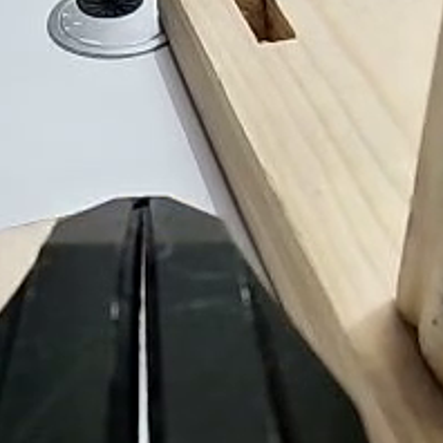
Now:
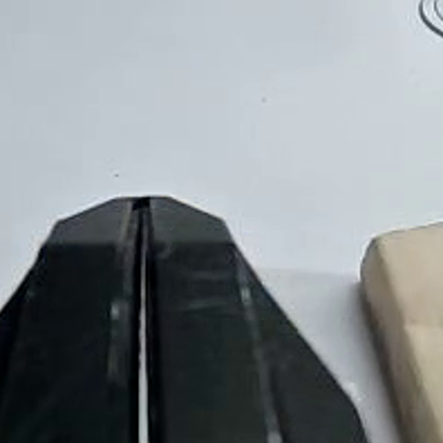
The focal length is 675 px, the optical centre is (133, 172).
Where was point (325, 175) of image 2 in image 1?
out of view
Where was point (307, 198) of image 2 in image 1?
out of view
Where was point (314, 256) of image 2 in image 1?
out of view
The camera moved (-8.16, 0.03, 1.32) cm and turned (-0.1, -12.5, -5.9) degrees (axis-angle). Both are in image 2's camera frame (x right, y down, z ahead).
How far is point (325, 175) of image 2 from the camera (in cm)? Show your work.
Same point in image 1: out of view, so can't triangulate
Depth ~ 21.5 cm
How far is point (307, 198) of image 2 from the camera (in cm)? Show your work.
Same point in image 1: out of view, so can't triangulate
Depth ~ 20.9 cm
